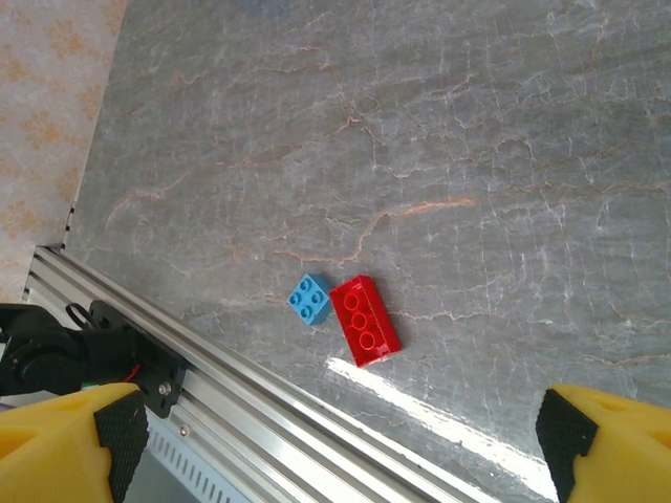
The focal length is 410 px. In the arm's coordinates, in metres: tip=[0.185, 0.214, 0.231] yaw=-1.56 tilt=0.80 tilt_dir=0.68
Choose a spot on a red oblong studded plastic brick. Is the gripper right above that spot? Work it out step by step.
Red oblong studded plastic brick: pixel (366, 320)
Going straight down, the gripper lands at: (516, 339)
Offset right in the image ≈ -0.103 m
Offset up in the image ≈ 0.012 m
Image right, in the arm's axes = (cos(yaw), sin(yaw)) = (cos(-1.56), sin(-1.56)) = (0.011, -1.000)
Image up, in the arm's axes = (-sin(yaw), cos(yaw)) = (1.000, 0.011)
Move = offset right * image right + offset up * image up = -0.103 * (0.011, -1.000) + 0.012 * (1.000, 0.011) = (0.011, 0.103) m
Target = tip + move = (0.185, 0.214) + (0.011, 0.103) = (0.196, 0.317) m
Distance to move = sqrt(0.011^2 + 0.103^2) = 0.104 m
Lined up (within 0.02 m)? 0.104 >= 0.02, so no
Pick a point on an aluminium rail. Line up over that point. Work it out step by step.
Aluminium rail: pixel (263, 410)
Going straight down, the gripper lands at: (516, 339)
Offset right in the image ≈ -0.227 m
Offset up in the image ≈ -0.074 m
Image right, in the arm's axes = (cos(yaw), sin(yaw)) = (cos(-1.56), sin(-1.56)) = (0.011, -1.000)
Image up, in the arm's axes = (-sin(yaw), cos(yaw)) = (1.000, 0.011)
Move = offset right * image right + offset up * image up = -0.227 * (0.011, -1.000) + (-0.074) * (1.000, 0.011) = (-0.076, 0.226) m
Target = tip + move = (0.185, 0.214) + (-0.076, 0.226) = (0.109, 0.440) m
Distance to move = sqrt((-0.076)^2 + 0.226^2) = 0.238 m
Lined up already (within 0.02 m)? 0.238 >= 0.02, so no
